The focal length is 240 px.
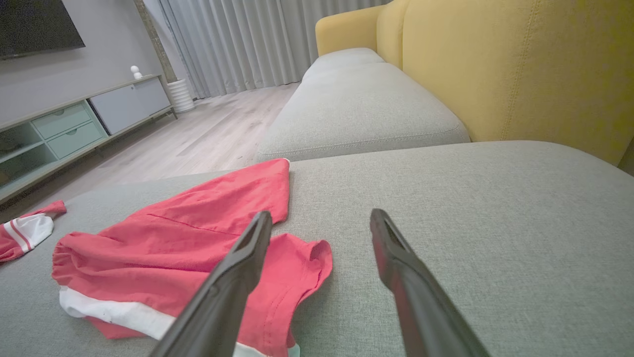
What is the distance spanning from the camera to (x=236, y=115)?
2470mm

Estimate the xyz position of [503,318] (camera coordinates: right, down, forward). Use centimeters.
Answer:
(14.0, 9.0, 17.8)

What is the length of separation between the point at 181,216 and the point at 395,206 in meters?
0.25

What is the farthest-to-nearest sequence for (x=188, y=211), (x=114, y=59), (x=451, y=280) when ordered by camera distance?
(x=114, y=59) → (x=188, y=211) → (x=451, y=280)

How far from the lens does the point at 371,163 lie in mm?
403

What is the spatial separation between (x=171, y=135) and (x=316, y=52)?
2.19 metres

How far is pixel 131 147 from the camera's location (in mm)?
2225

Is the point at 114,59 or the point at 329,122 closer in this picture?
the point at 329,122

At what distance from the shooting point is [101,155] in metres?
2.13

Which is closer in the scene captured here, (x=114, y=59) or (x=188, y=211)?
(x=188, y=211)

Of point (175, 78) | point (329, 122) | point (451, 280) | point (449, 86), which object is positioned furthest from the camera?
point (175, 78)

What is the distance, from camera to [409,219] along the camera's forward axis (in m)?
0.27

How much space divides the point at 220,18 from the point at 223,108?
136.8 centimetres

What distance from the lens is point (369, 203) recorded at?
30.6 centimetres

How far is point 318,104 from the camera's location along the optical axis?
2.595 ft

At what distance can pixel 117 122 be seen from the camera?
6.886 ft

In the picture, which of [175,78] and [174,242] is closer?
[174,242]

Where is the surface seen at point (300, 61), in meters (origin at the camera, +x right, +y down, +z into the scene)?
(-0.240, -1.910, 3.379)

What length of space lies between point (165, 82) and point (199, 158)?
5.841ft

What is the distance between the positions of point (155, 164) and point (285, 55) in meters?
2.48

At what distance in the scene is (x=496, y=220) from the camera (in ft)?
0.83

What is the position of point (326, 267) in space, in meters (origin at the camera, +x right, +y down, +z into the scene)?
(0.009, 0.066, 0.232)

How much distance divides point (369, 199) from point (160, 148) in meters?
2.26
